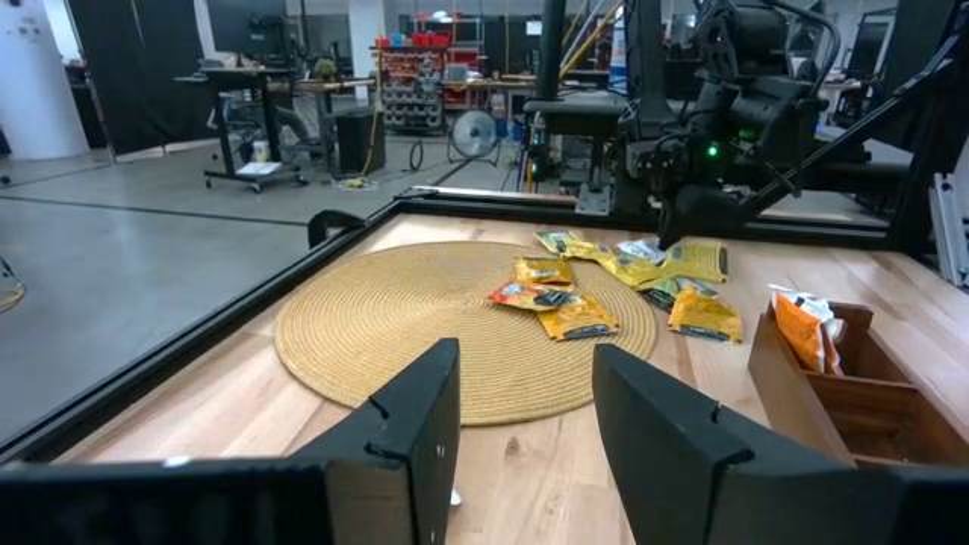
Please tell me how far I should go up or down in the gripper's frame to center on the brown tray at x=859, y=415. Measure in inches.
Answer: down: 5.4 in
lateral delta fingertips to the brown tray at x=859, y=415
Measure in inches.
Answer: right: 9.0 in
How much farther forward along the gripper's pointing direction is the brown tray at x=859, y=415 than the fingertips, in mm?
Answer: 169 mm
